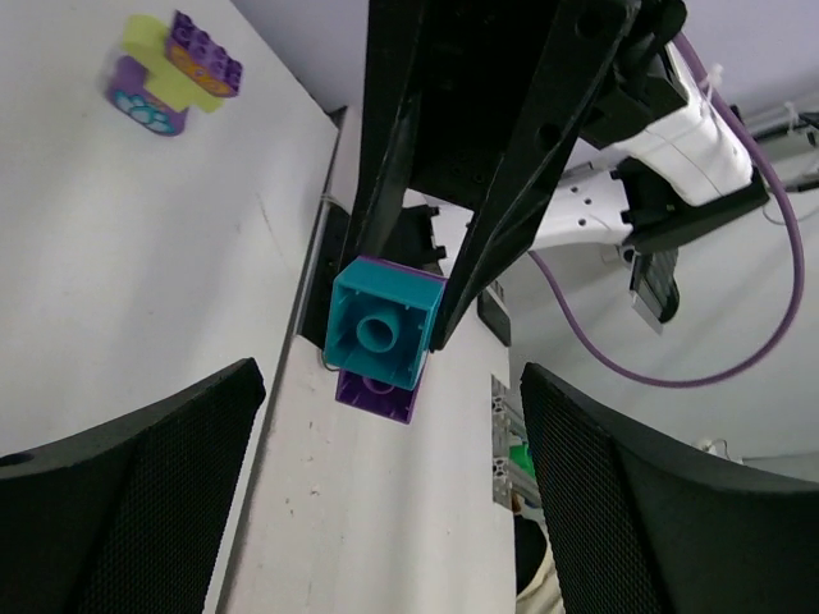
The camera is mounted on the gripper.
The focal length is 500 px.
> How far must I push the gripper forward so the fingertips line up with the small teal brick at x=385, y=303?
Around 0.7 inches
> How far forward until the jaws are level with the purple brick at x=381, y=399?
Around 0.5 inches
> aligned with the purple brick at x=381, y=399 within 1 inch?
No
